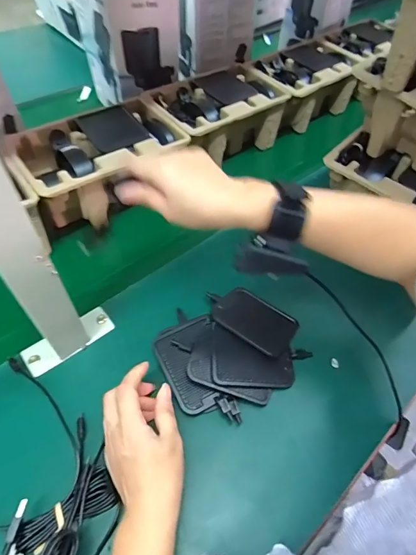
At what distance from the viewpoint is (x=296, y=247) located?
0.347 metres

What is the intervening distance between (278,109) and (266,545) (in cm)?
63.6

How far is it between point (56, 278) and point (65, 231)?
0.263 m

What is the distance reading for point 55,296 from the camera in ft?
1.198

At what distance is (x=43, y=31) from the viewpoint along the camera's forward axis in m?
1.032

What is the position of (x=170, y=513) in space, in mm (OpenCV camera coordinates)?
(-30, 196, 318)

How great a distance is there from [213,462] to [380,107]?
0.477m

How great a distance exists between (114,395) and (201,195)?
0.207m

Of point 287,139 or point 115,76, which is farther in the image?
point 287,139

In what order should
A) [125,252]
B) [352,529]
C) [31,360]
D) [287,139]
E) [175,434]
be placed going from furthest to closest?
1. [287,139]
2. [125,252]
3. [31,360]
4. [175,434]
5. [352,529]

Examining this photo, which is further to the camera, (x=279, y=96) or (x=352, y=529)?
(x=279, y=96)

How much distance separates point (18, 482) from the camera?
1.265 ft

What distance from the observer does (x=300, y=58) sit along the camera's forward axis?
2.484ft

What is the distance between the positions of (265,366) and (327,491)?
0.460 ft

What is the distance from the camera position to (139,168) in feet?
1.127

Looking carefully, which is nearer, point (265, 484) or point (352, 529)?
point (352, 529)

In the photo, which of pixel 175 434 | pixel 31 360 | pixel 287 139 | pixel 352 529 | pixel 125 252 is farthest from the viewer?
pixel 287 139

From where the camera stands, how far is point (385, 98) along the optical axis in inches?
17.66

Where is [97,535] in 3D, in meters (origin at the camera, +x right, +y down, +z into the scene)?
(-0.099, 0.232, 0.351)

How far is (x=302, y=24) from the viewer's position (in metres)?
0.863

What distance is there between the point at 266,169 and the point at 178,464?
1.863 ft

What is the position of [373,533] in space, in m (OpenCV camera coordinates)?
(0.112, 0.173, 0.246)

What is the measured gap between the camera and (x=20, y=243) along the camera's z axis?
30.4 centimetres
